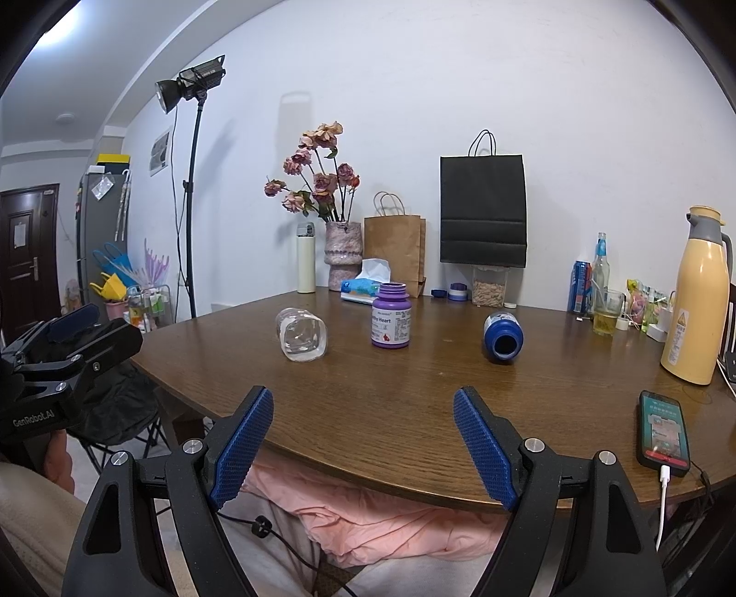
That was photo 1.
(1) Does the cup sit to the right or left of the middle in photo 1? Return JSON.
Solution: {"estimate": "right"}
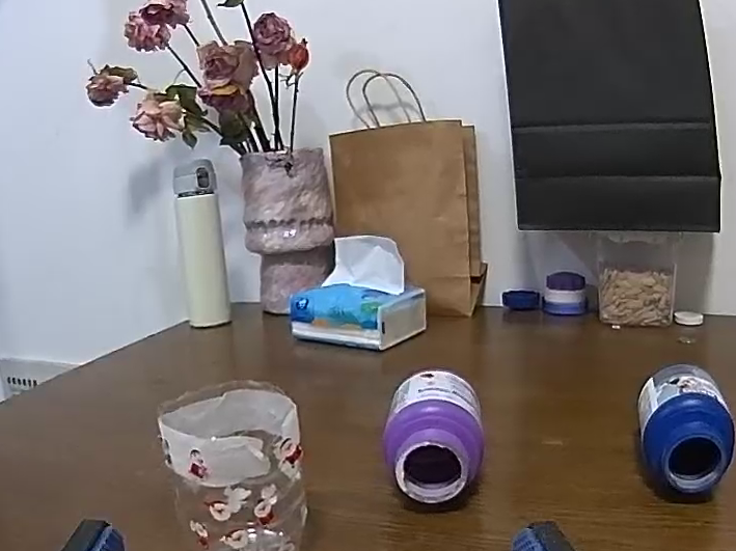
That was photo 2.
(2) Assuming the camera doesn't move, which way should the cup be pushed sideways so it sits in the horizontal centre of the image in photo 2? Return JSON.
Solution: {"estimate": "right"}
